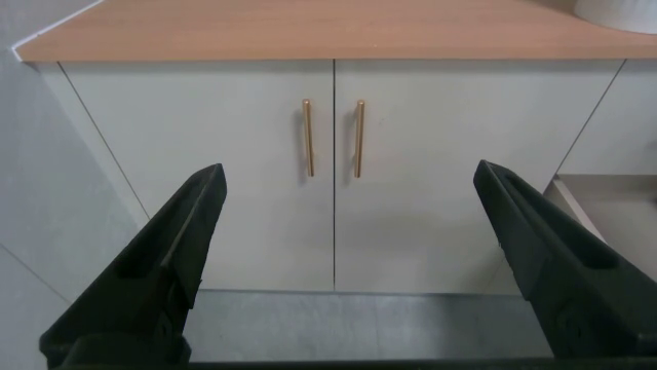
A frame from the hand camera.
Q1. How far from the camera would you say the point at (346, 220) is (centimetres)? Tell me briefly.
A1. 72.0 centimeters, roughly.

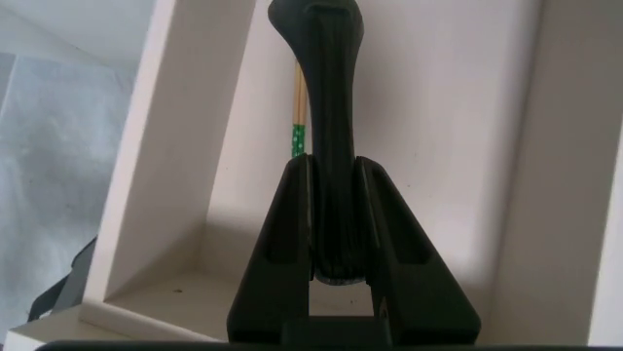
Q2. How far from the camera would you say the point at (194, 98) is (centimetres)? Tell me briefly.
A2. 31.3 centimeters, roughly.

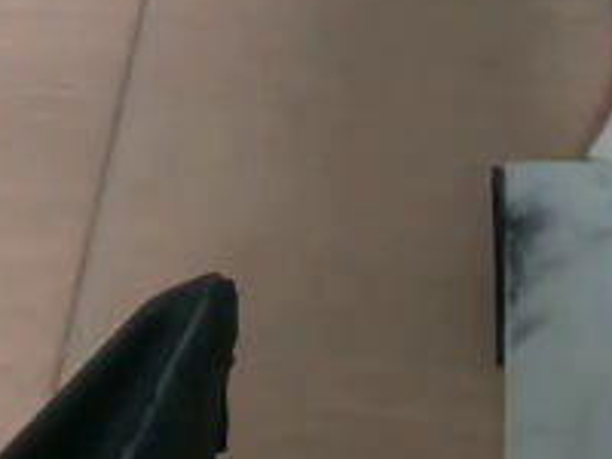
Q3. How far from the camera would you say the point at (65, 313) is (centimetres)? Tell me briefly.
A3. 17.5 centimeters, roughly.

